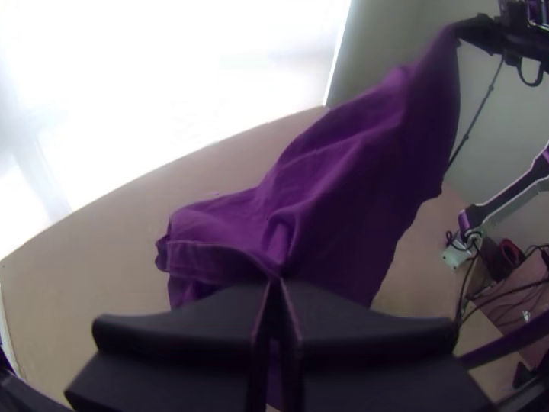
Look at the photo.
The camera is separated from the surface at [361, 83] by 1412 millimeters.
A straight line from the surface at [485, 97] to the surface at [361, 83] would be 871 millimeters long.
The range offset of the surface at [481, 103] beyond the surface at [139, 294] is 832 millimeters.
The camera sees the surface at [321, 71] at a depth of 1131 millimeters.
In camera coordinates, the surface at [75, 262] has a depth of 420 millimeters.
